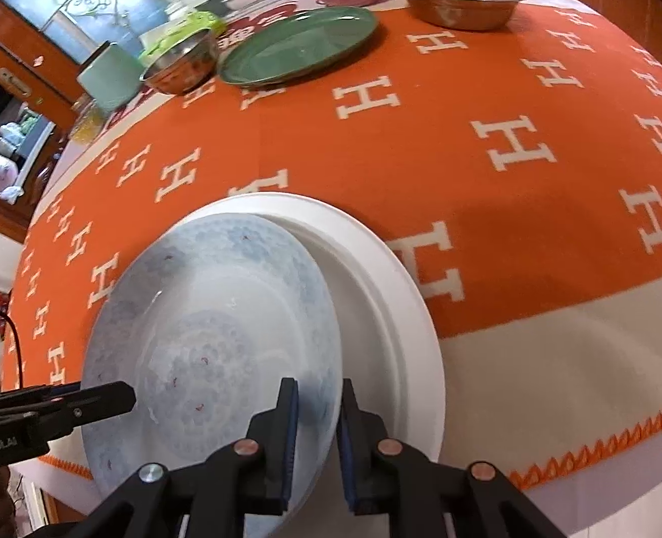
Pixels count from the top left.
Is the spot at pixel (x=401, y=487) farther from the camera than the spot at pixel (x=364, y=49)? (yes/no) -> no
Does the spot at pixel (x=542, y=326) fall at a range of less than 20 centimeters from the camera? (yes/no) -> yes
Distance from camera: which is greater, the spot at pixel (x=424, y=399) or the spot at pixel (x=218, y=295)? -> the spot at pixel (x=218, y=295)
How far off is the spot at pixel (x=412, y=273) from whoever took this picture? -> 14.7 centimeters
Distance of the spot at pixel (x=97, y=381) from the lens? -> 14.9 centimeters
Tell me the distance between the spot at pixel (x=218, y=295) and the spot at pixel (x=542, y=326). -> 16.8 centimeters
